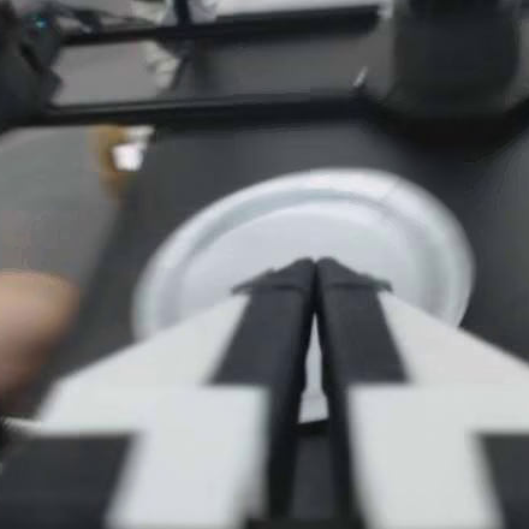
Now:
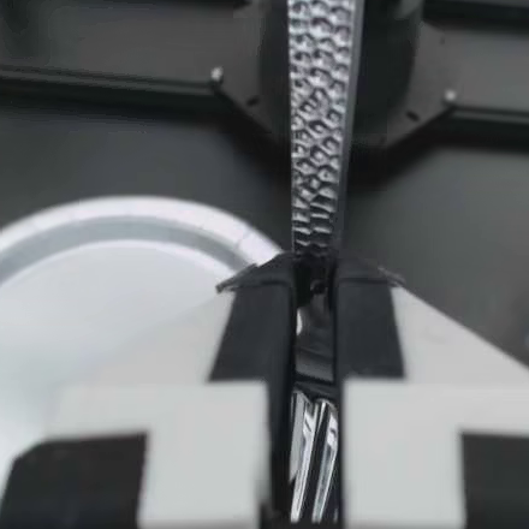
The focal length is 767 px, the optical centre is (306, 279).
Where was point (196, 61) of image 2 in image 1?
[343, 75]
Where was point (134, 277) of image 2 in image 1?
[312, 227]
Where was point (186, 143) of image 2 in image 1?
[343, 134]
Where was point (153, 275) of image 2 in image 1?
[326, 225]
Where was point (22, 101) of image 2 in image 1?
[216, 122]
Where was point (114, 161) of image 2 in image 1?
[289, 153]
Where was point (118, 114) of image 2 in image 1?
[288, 121]
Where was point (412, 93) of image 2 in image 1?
[522, 68]
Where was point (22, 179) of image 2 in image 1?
[223, 173]
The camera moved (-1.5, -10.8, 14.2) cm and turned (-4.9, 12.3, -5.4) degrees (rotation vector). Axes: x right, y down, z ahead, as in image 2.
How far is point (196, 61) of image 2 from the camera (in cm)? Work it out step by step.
Same point in image 1: (343, 75)
Lens distortion: small
With the camera's turn undone = (343, 75) rotated by (4.9, -12.3, 5.4) degrees = (199, -3)
Parallax in y = -3 - 61 = -64 px
Pixels from centre = -3 - 279 = -282 px
Depth = (focal length * move down - pixels from centre * move ahead) / parallax = (767 * (-10.8) - (-282) * 14.2) / (-64) = (-8283.6 - (-4004.4)) / (-64) = -4279.2 / (-64) = 66.9 cm
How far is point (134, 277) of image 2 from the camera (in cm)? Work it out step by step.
Same point in image 1: (312, 227)
Lens distortion: small
With the camera's turn undone = (312, 227) rotated by (4.9, -12.3, 5.4) degrees = (153, 151)
Parallax in y = 151 - 277 = -126 px
Pixels from centre = 151 - 279 = -128 px
Depth = (focal length * move down - pixels from centre * move ahead) / parallax = (767 * (-10.8) - (-128) * 14.2) / (-126) = (-8283.6 - (-1817.6)) / (-126) = -6466 / (-126) = 51.3 cm
